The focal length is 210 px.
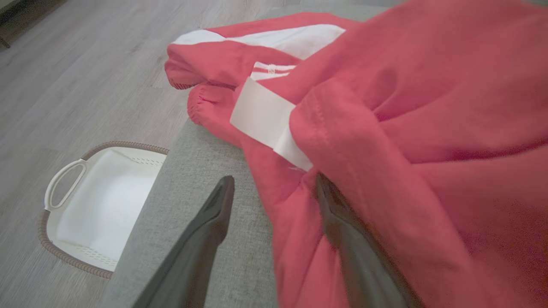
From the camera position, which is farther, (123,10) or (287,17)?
(123,10)

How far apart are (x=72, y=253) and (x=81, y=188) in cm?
14.4

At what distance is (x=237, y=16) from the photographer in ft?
3.06

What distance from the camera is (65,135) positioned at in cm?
68.5

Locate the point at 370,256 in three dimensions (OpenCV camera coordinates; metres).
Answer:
(0.029, 0.028, 0.062)

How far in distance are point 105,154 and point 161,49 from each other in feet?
2.03

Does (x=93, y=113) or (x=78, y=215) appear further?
(x=93, y=113)

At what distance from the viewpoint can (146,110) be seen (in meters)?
0.73

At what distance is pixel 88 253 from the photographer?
37.1 centimetres

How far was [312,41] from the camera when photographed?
14.7 centimetres

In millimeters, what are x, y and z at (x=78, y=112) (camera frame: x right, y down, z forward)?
(-719, -188, 739)

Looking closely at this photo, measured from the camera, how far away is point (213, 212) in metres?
0.08

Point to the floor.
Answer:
[85, 63]

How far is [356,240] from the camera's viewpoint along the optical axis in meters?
0.07

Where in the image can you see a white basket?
(123,144)

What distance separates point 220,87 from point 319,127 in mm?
113

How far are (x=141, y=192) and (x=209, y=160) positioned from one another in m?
0.40

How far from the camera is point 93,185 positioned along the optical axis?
1.469ft

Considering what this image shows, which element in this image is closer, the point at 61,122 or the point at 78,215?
the point at 78,215
